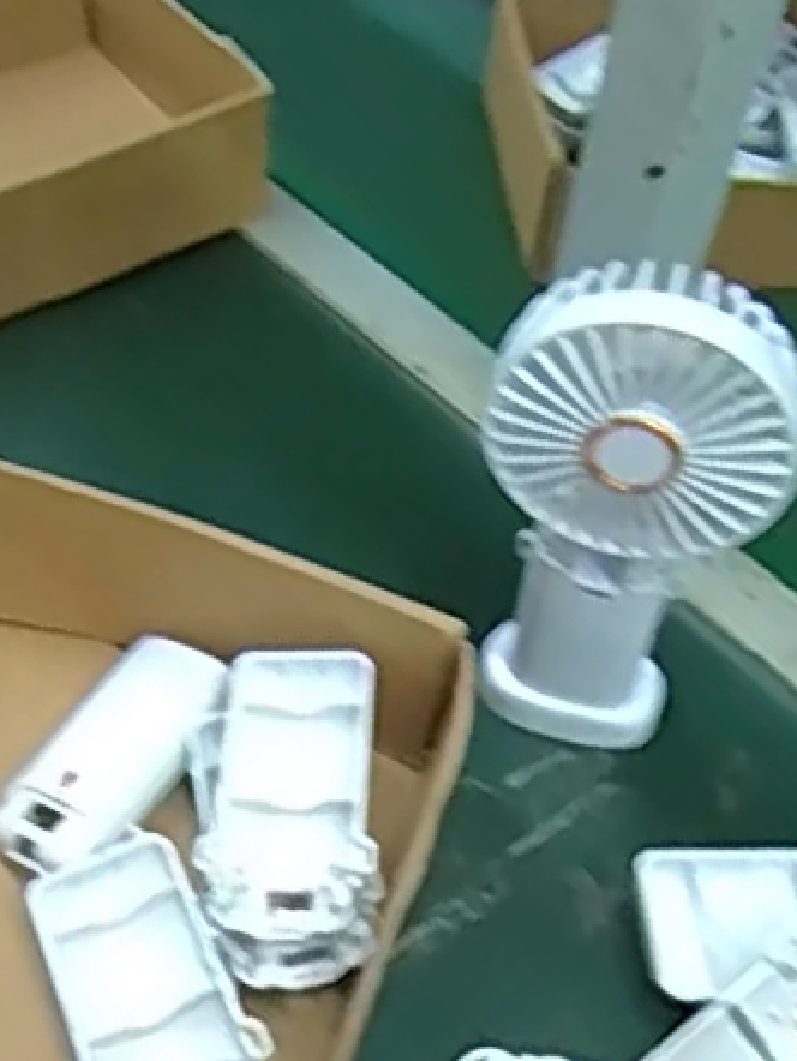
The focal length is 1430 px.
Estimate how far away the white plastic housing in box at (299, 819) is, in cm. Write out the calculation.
Endpoints: (279, 651), (292, 992)
Physical size: about 10.7 cm
Size in pixels = sqrt((292 - 279)^2 + (992 - 651)^2) = 341 px
Distance from the camera = focal length * physical size / size in pixels = 1430 * 10.7 / 341 = 44.9 cm
